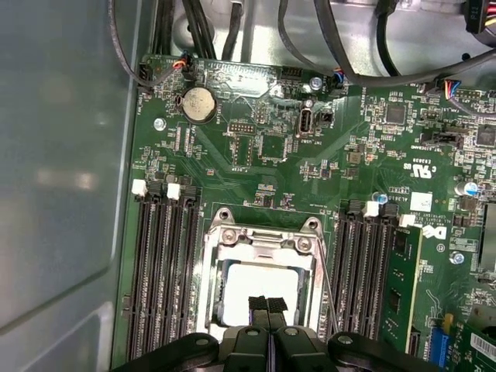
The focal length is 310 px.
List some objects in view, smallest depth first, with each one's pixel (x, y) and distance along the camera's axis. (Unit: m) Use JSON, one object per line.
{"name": "silver screw", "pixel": [345, 339], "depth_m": 0.106}
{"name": "black cable", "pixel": [327, 22], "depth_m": 0.135}
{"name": "black cable", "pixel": [117, 46], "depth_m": 0.157}
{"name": "silver screw", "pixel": [304, 244], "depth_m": 0.187}
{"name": "silver screw", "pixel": [229, 236], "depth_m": 0.188}
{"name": "black square chip", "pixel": [487, 136], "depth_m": 0.189}
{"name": "silver screw", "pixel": [316, 84], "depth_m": 0.190}
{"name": "silver screw", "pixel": [456, 257], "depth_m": 0.190}
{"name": "black square chip", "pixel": [395, 114], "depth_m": 0.191}
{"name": "black RAM slot", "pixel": [192, 215], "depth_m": 0.191}
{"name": "silver screw", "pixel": [160, 124], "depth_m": 0.192}
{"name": "green circuit motherboard", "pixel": [237, 169], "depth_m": 0.193}
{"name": "black cable", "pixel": [384, 53], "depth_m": 0.193}
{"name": "black cable", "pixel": [198, 10], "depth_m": 0.200}
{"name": "black cable", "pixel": [199, 46], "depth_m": 0.202}
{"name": "black cable", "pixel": [236, 11], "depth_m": 0.205}
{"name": "black cable", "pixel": [168, 11], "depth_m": 0.206}

